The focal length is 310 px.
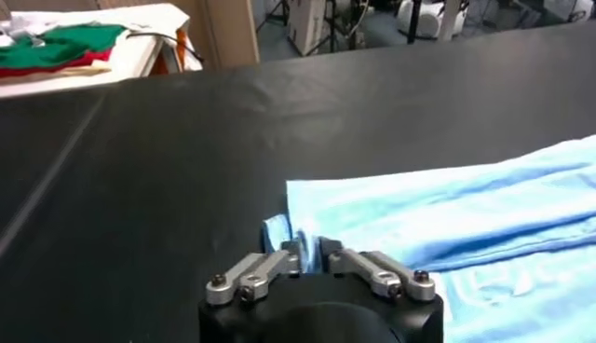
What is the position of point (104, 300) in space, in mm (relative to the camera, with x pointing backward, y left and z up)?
(-236, 151, -100)

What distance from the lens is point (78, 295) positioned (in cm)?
24.0

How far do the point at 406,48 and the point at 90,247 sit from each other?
557 mm

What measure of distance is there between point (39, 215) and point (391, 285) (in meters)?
0.343

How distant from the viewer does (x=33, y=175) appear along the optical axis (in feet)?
1.151

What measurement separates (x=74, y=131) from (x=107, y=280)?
0.267 meters

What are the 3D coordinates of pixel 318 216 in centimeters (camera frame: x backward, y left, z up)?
(-27.2, -1.8, -3.9)

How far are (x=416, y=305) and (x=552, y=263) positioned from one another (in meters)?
0.180

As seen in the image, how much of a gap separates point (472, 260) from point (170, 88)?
47.3 centimetres

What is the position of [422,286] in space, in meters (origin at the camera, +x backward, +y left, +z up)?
(-0.152, -0.062, -0.057)

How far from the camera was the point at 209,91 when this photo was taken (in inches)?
18.63

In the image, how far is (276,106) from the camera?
0.429 metres

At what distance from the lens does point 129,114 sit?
1.445ft

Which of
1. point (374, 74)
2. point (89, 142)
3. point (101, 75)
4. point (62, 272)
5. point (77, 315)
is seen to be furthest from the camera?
point (101, 75)

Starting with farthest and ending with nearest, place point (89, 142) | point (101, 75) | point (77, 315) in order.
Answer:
point (101, 75) > point (89, 142) > point (77, 315)

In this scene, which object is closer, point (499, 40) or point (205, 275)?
point (205, 275)

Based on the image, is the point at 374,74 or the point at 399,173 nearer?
the point at 399,173

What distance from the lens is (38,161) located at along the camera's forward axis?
371mm

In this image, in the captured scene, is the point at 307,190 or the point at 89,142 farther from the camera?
the point at 89,142

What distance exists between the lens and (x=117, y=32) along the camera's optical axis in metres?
0.668

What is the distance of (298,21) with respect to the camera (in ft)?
8.442

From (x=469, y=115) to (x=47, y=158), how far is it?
533 millimetres

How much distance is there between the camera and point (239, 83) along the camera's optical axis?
488 millimetres
